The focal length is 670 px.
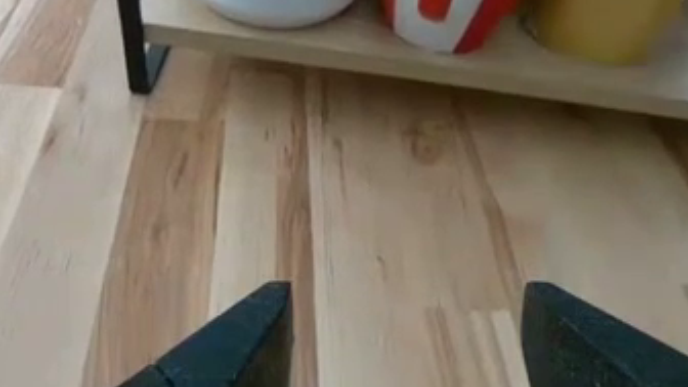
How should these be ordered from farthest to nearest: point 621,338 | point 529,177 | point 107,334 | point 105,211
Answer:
point 529,177, point 105,211, point 107,334, point 621,338

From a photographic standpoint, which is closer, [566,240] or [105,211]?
[105,211]

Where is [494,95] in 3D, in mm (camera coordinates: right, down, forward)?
(95, -62, 417)

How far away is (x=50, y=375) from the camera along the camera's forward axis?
0.245 meters

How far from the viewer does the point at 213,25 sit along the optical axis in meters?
0.345

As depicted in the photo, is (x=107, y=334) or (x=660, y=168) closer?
(x=107, y=334)

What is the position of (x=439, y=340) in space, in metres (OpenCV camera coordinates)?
(0.040, 0.063, 0.281)

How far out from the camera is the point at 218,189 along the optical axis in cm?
32.4

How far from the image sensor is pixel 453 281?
30.5 cm

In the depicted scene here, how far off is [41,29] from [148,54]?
0.282 ft

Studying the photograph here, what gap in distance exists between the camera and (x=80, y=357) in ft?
0.825

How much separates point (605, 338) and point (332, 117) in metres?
0.303

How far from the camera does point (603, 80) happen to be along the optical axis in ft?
1.194

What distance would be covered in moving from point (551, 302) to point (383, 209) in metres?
0.236

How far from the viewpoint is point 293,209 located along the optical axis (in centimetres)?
32.2

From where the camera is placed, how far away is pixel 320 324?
0.913ft

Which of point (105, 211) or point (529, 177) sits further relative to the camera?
point (529, 177)

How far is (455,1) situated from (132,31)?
16.3 cm

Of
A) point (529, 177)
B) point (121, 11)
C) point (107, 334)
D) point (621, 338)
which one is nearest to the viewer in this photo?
point (621, 338)

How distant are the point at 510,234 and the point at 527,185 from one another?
0.136ft

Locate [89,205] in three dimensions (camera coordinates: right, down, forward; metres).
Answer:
(-0.116, 0.006, 0.305)

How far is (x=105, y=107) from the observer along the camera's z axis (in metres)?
0.355

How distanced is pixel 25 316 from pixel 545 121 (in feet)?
0.991
